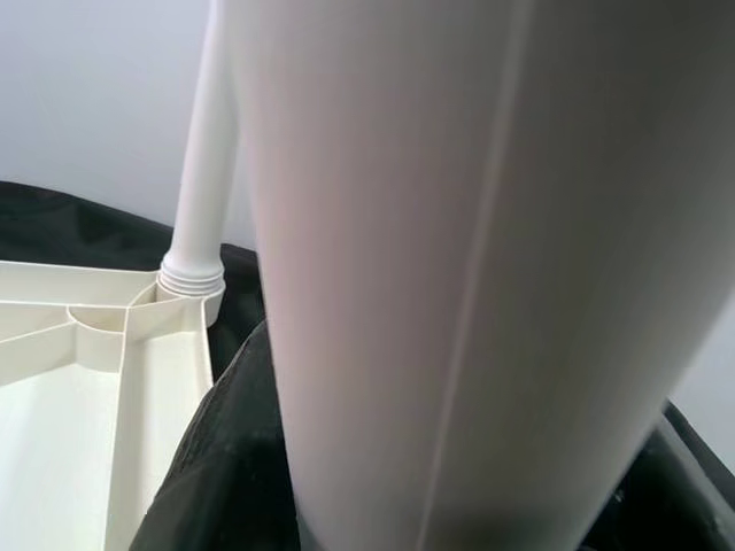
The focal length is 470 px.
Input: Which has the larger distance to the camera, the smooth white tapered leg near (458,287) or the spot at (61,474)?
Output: My answer is the spot at (61,474).
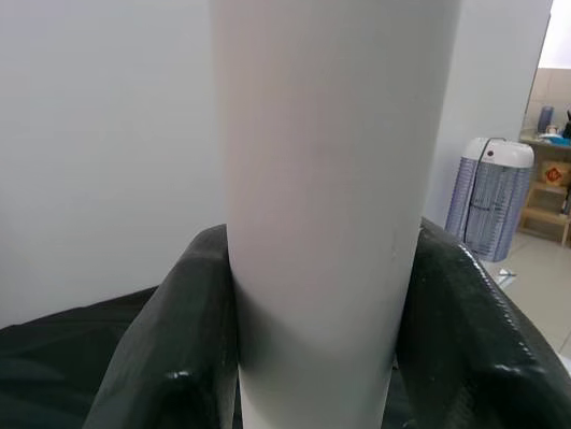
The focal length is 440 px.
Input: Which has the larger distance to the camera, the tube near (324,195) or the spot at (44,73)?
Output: My answer is the spot at (44,73).
